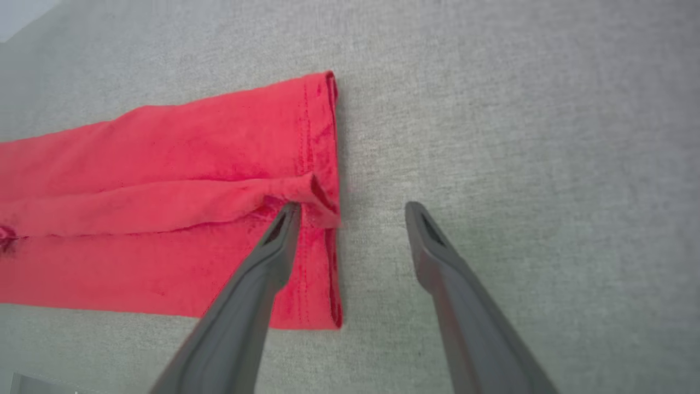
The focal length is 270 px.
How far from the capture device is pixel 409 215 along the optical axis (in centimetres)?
10.2

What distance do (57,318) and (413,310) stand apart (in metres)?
0.274

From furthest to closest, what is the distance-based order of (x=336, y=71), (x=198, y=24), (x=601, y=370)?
(x=198, y=24) → (x=336, y=71) → (x=601, y=370)

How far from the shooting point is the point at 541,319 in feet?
0.367

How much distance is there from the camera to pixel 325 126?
13.7 cm

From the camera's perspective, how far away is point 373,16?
0.160 meters

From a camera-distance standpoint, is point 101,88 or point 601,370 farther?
point 101,88

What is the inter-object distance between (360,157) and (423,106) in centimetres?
4.2

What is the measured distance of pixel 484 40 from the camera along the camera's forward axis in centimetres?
13.9

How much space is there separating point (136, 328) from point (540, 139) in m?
0.262

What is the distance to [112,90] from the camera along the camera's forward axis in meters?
0.219

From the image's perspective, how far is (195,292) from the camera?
0.512 feet

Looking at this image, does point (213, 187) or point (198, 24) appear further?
point (198, 24)

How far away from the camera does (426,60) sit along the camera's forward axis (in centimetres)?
14.5

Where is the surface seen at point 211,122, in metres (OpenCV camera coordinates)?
(-0.081, -0.042, 0.158)

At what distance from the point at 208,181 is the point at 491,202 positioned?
0.149 meters

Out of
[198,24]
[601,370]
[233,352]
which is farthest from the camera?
[198,24]

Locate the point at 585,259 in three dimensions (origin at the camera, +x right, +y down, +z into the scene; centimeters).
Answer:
(10.0, 2.8, 11.0)

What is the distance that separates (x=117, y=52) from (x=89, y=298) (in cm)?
21.1

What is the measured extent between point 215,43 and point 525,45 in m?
0.198

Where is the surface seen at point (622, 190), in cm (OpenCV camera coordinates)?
(11.7, -0.1, 11.0)

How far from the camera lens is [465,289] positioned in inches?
2.75

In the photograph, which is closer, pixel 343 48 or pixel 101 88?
pixel 343 48
